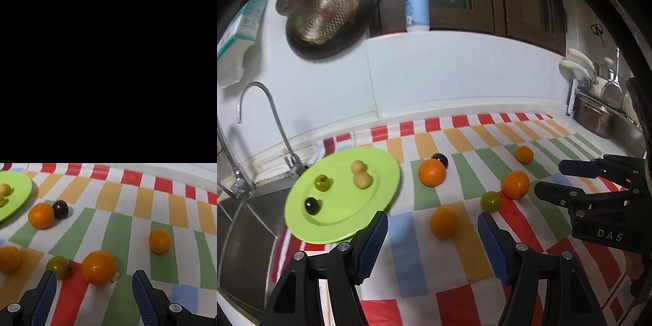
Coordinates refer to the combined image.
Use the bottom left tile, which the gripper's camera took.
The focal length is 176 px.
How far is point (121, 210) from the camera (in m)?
0.30
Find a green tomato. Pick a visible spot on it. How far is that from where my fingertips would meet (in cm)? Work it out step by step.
Where the fingertips would meet: at (95, 275), depth ≈ 12.9 cm
Green tomato: at (59, 267), depth ≈ 19.0 cm
Ahead = object depth - fingertip depth = 19.0 - 12.9 = 6.1 cm
Right of the fingertips ≈ -4.0 cm
Down from the fingertips ≈ 0.8 cm
Distance = √(ahead² + right² + down²) = √(6.1² + (-4.0)² + 0.8²) = 7.3 cm
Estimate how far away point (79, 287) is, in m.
0.19
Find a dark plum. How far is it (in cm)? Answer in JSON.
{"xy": [60, 209], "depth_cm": 27.2}
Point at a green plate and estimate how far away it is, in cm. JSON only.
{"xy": [19, 184], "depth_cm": 34.3}
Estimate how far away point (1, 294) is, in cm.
17.9
